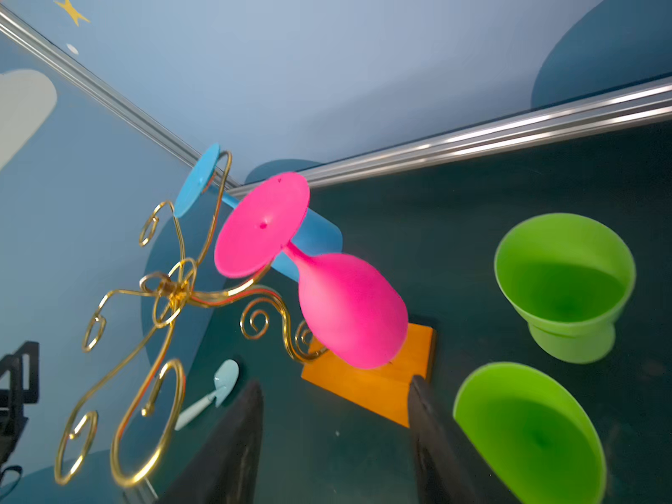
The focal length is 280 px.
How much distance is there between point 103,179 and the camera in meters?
0.657

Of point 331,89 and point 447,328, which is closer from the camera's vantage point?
point 447,328

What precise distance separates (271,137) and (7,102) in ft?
1.727

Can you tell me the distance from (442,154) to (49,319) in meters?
0.850

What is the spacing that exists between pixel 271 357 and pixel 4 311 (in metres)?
0.534

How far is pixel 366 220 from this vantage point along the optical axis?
0.594 meters

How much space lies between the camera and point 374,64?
0.401 metres

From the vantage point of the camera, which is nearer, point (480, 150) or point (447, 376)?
point (447, 376)

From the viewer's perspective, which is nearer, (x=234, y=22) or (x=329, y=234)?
(x=329, y=234)

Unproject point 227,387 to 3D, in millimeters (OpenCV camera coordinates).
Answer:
(-236, 270, 625)

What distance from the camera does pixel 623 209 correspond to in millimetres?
347

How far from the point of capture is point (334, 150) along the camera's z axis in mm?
598

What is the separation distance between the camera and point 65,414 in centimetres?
63.5

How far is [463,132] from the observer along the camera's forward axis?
0.425m

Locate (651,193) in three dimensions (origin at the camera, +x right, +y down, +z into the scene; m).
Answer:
(0.370, -0.065, 0.337)

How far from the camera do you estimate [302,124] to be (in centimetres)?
55.3

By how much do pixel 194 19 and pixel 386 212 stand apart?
0.446 meters
